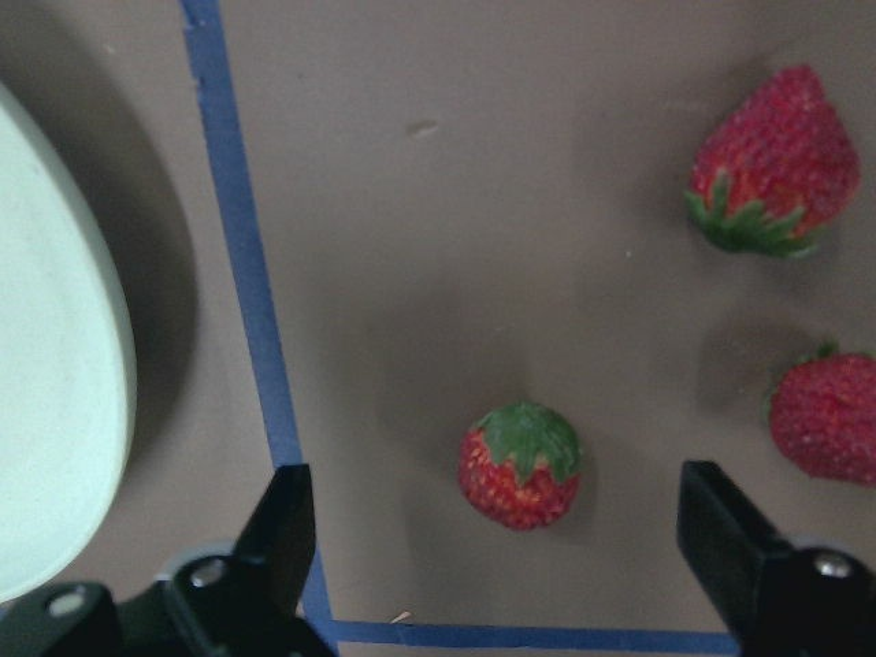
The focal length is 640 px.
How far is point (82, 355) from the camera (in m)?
0.169
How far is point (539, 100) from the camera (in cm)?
14.6
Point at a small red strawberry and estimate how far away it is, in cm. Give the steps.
Position in the image: (776, 171)
Opposite edges: (726, 120), (827, 221)
Apparent size = √((827 - 726)² + (221 - 120)²) = 143 px
Physical size ≈ 2.8 cm
Depth = focal length × physical size / apparent size = 640 × 2.8 / 143 = 12.5 cm
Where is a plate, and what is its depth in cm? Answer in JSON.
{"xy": [69, 382], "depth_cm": 17.6}
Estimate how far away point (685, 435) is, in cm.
17.6
